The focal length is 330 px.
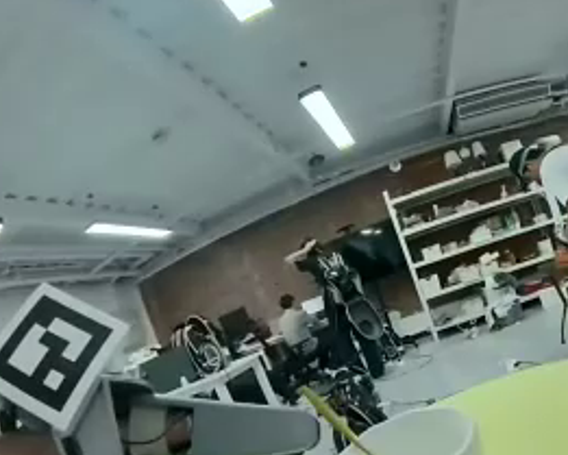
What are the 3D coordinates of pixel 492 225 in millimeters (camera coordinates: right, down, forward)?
(2469, -153, 3525)

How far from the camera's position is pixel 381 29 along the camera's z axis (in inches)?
102.06

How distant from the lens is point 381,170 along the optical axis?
4583mm

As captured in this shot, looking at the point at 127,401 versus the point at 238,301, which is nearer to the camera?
the point at 127,401

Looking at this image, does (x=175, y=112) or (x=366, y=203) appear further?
(x=366, y=203)

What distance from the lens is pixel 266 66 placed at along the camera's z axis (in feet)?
9.249

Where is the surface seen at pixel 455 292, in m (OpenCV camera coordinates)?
(2.096, 0.747, 3.671)

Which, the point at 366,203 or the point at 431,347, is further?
the point at 366,203

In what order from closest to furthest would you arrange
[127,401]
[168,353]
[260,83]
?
1. [127,401]
2. [168,353]
3. [260,83]

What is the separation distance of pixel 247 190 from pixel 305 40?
2730mm

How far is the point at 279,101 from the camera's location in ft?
10.930

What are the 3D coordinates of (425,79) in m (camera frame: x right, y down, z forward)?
(1.366, -1.668, 3.377)

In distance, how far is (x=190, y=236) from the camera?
5.341m

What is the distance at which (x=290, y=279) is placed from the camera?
4842 mm

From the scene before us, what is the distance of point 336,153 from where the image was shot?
15.308ft

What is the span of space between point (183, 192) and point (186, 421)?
15.127 ft

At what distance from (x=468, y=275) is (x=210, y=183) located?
3.448 meters

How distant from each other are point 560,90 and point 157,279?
6.589 m

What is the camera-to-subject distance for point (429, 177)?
4260 mm

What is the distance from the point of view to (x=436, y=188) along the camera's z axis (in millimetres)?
3707

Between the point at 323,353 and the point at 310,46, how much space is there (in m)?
3.077

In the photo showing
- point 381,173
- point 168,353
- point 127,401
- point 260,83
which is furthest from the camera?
point 381,173

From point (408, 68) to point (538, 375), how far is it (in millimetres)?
3456
